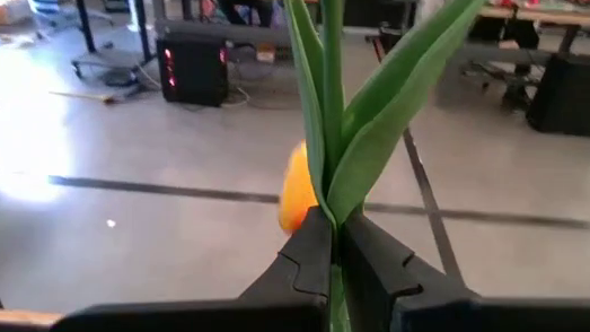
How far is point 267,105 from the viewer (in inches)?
116.48

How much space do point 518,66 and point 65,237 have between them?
3652 mm

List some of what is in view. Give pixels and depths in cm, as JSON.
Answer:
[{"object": "orange tulip", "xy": [331, 93], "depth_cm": 9.8}]

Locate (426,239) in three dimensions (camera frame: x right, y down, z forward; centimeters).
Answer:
(66.0, 36.8, 180.9)

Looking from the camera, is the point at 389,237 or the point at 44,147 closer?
the point at 389,237

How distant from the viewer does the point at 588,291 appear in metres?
1.58

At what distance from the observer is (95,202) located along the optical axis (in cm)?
192.3

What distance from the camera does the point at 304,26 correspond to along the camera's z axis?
0.325ft

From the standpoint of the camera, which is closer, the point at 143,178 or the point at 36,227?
the point at 36,227

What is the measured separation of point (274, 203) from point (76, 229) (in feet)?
3.13

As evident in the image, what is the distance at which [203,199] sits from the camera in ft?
6.51

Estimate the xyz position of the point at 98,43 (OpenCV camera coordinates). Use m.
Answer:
(-1.983, -1.240, 3.740)

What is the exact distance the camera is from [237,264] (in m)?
1.62

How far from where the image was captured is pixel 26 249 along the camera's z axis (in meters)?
1.65

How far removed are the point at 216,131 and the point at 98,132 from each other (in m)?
0.77

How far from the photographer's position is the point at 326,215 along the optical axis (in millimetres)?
97

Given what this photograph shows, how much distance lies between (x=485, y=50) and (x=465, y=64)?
39.4cm

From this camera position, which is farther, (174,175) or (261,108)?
(261,108)
